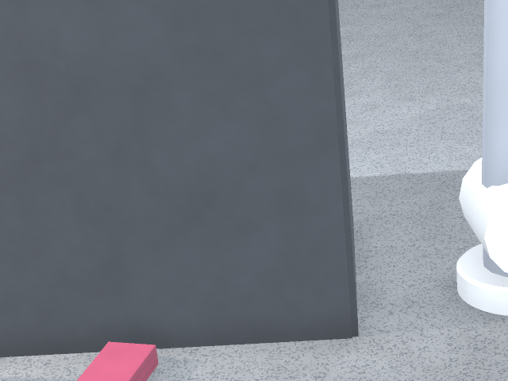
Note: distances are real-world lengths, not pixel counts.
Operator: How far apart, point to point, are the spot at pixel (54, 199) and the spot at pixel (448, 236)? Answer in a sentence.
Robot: They're about 1.7 ft apart.
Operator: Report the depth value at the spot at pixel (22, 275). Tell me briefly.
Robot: Approximately 4.2 ft.
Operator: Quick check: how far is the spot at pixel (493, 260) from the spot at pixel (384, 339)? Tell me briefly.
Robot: 0.5 ft or so.
